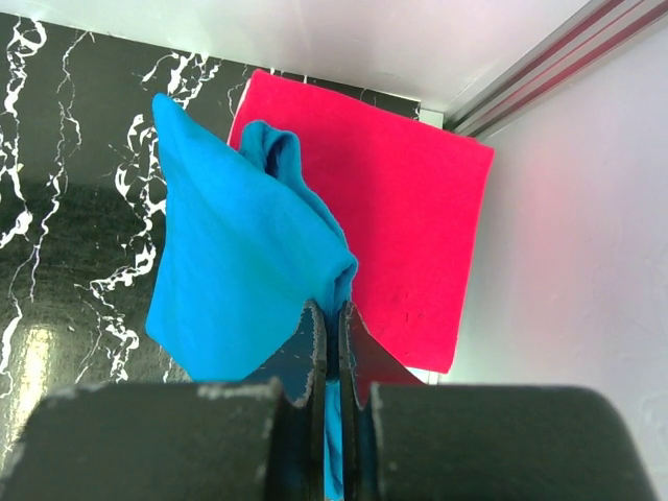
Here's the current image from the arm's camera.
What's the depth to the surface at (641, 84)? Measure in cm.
It's roughly 24 cm from the lens.

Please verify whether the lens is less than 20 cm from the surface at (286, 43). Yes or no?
no

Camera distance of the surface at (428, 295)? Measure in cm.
Somewhere near 36 cm.

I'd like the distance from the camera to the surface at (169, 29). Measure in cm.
Depth: 36 cm.

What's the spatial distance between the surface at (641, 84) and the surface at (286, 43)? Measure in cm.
approx 27 cm

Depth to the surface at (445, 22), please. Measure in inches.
I'd estimate 12 in.

